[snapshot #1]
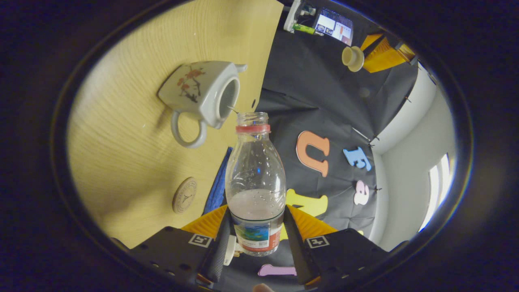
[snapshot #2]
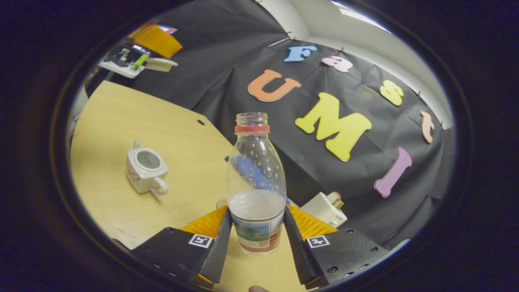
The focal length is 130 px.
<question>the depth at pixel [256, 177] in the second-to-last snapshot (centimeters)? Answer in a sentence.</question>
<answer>The camera sees pixel [256, 177] in the second-to-last snapshot at a depth of 10.3 centimetres.</answer>
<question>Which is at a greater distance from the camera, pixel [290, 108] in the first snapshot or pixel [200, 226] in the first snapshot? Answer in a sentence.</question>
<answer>Of pixel [290, 108] in the first snapshot and pixel [200, 226] in the first snapshot, the one with the larger depth is pixel [290, 108] in the first snapshot.</answer>
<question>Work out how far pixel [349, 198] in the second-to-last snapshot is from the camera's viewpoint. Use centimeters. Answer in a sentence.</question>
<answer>The camera is separated from pixel [349, 198] in the second-to-last snapshot by 79.3 centimetres.</answer>
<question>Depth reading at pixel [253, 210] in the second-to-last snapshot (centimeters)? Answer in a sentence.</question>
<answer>By my estimate, pixel [253, 210] in the second-to-last snapshot is 10.4 centimetres from the camera.</answer>
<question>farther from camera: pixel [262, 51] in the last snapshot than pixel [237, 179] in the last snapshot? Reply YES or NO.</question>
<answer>YES.</answer>
